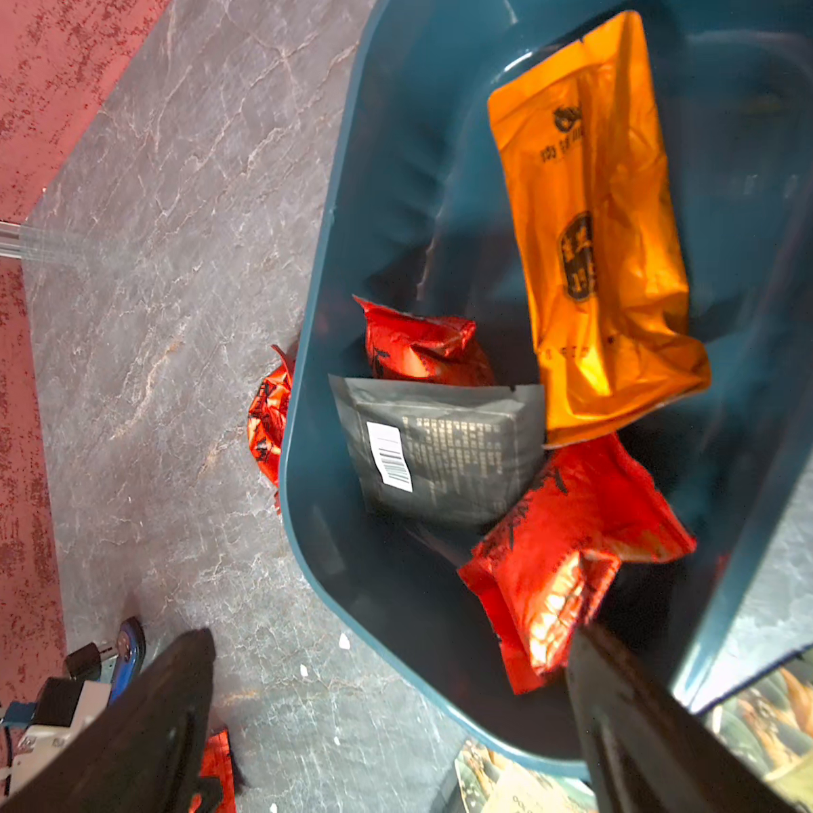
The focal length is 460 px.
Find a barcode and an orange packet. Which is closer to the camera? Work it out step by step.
Barcode: at (387, 438), depth: about 19.8 cm
Orange packet: at (576, 122), depth: about 15.5 cm
Depths: 15.5 < 19.8
Closer: orange packet
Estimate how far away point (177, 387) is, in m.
0.392
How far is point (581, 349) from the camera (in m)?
0.157
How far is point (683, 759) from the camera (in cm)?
6.3
